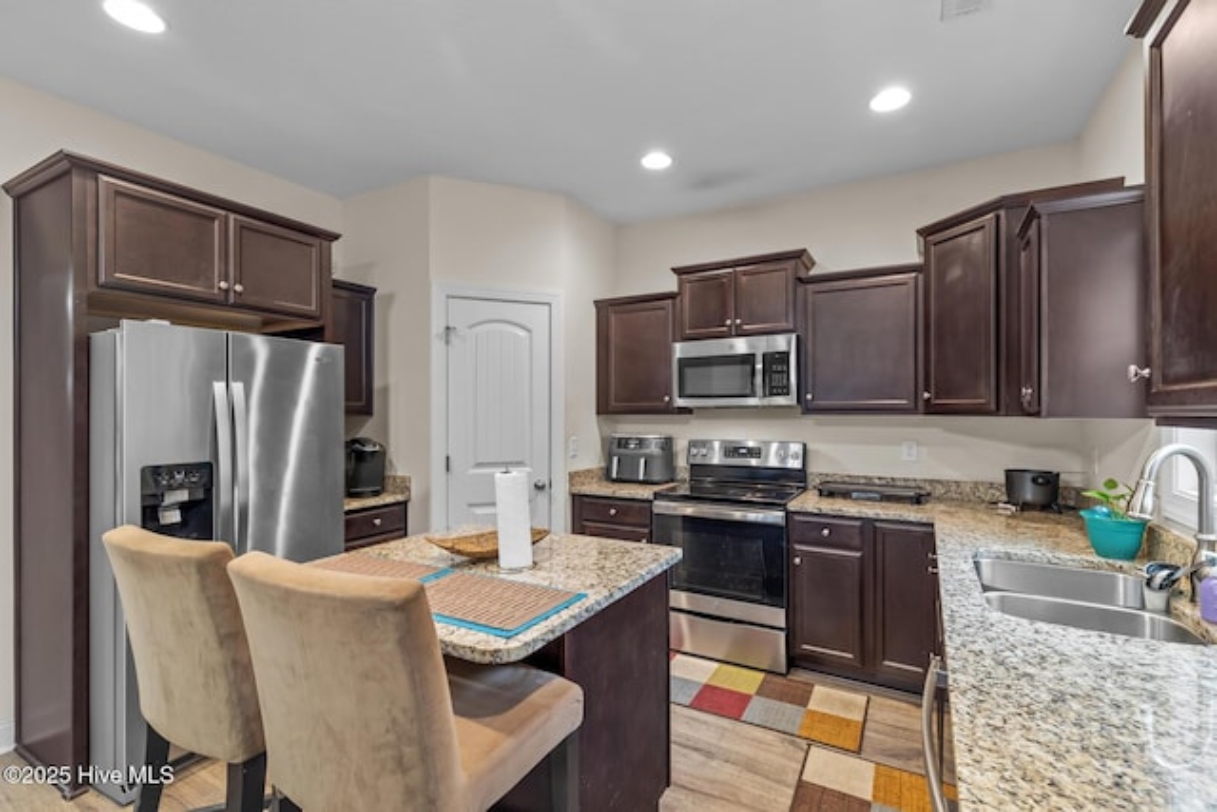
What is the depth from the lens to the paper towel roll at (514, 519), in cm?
163.5
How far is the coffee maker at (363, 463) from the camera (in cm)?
327.3
